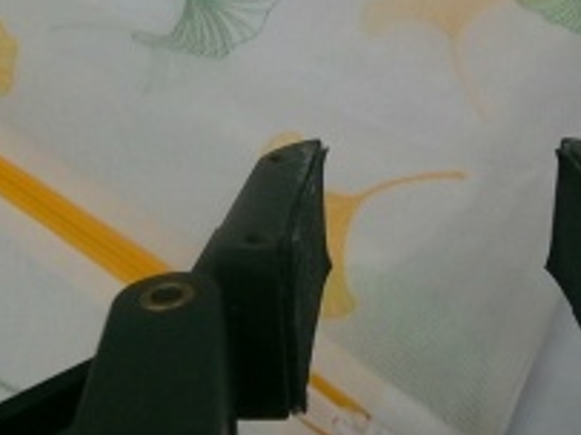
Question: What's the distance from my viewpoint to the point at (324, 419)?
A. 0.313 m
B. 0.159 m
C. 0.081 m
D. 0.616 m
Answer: B

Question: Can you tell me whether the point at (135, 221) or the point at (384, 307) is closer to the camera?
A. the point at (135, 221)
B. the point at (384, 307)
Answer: B

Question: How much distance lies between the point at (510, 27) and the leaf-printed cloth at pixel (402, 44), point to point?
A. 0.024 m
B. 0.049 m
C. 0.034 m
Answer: C

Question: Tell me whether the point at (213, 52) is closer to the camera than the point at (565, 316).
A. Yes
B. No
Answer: B

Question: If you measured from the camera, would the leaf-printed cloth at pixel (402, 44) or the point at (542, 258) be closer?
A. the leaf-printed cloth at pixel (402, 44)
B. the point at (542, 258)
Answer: B

